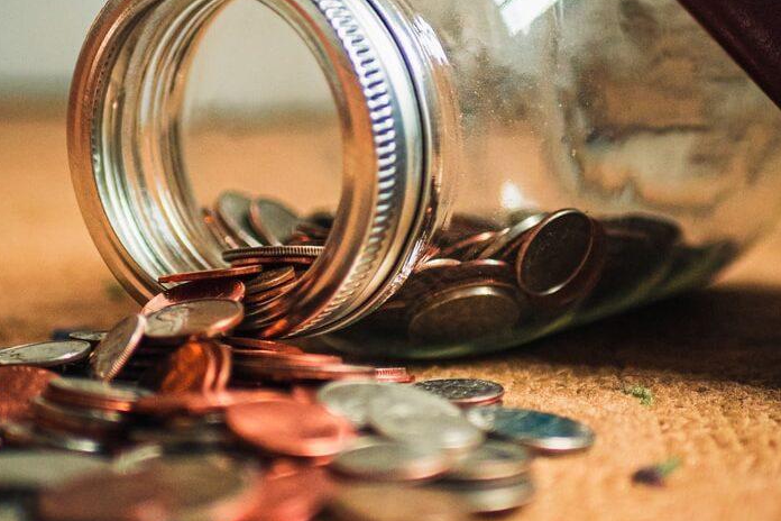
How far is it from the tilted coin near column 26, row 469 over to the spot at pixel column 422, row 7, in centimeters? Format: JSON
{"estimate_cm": 11.5}

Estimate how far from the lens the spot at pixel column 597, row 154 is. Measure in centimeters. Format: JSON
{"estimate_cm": 28.7}

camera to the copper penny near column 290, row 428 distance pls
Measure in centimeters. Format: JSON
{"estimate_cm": 22.9}

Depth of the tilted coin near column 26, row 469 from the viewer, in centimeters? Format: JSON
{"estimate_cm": 22.2}

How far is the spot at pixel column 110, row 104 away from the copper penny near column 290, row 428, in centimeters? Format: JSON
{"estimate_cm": 9.9}

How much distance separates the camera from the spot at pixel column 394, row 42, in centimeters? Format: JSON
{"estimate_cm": 26.6}

